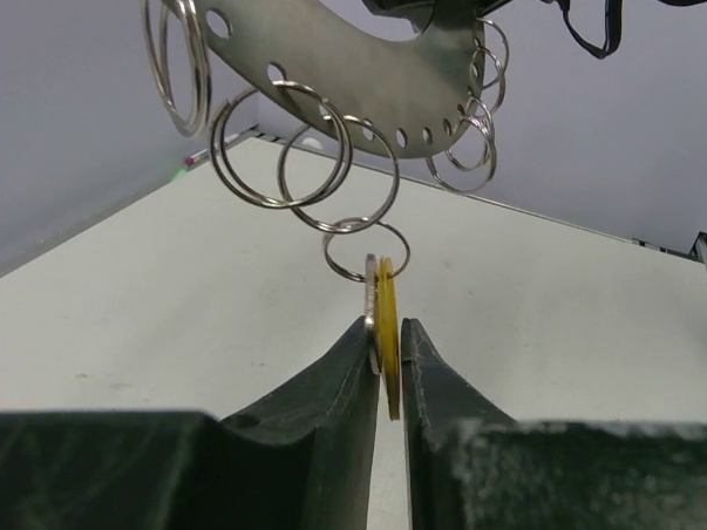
Prompt: Estimate the camera's range to the surface at 124,474. Use m.
Response: 0.032

Prompt: Depth of the surface at 425,314 from the viewer? Use m.
Response: 0.516

Prompt: Is it the surface at 307,387 or the surface at 602,294 that's closer to the camera?
Response: surface at 307,387

Prompt: Give me the depth of the surface at 151,131. Use m.
Response: 0.699

Prompt: Give me the depth of the surface at 618,62. Use m.
Response: 0.632

Prompt: Please compute the straight-line distance between the surface at 124,474 and the surface at 602,294. Use m.
Response: 0.616

Prompt: The surface at 148,161 is how far from the camera? Use m.
Response: 0.710

